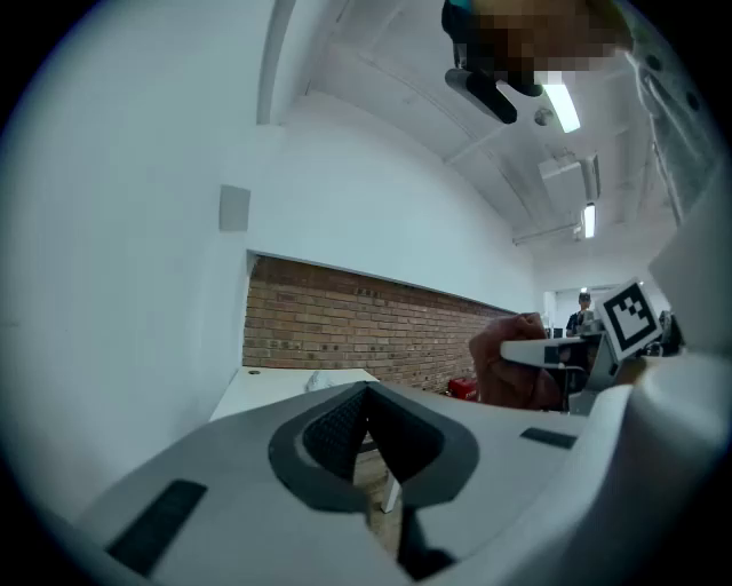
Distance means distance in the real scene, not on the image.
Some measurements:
Query: Quick check: how far is the spot at pixel (241, 215) from the spot at pixel (328, 246)? Roughly is fine. Say it as you would aloud.
Result: five hundred thirty millimetres
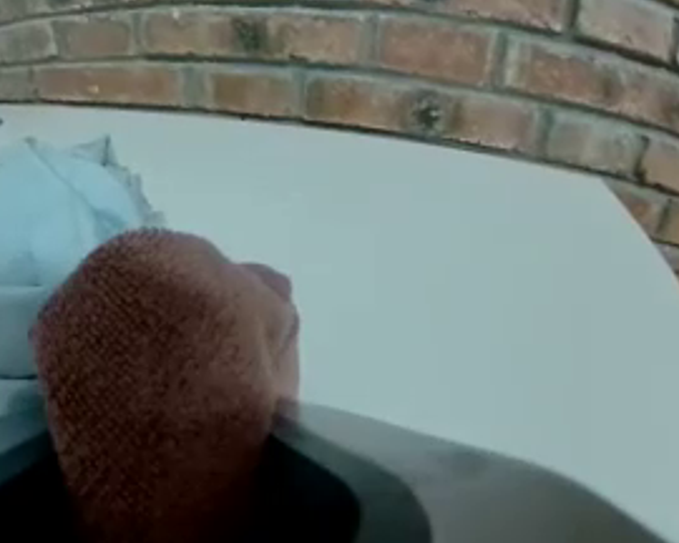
Query: Quick check: how far is the spot at pixel (86, 360) from the spot at pixel (204, 267)? Roughly is fine. Say it as you would aloud.
Result: thirty-one millimetres
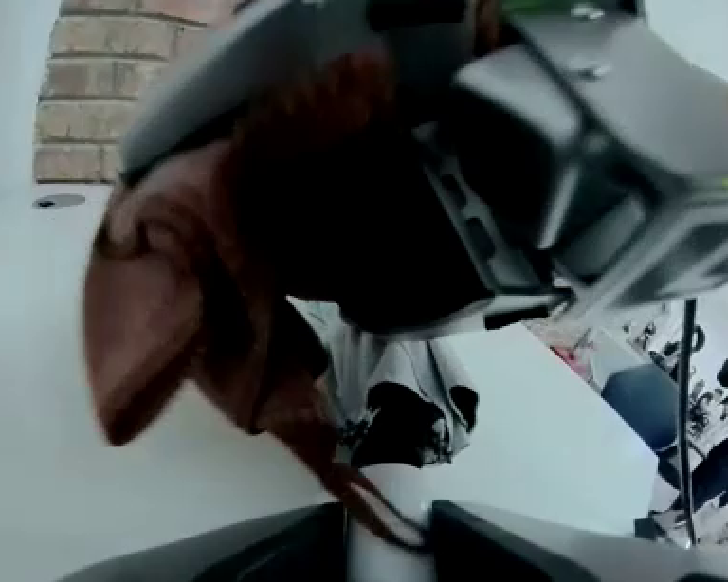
Query: Quick check: how far is the spot at pixel (617, 393) from the spot at pixel (431, 554)? Roughly is fine. Say it as you would aloud.
Result: one thousand three hundred forty-five millimetres
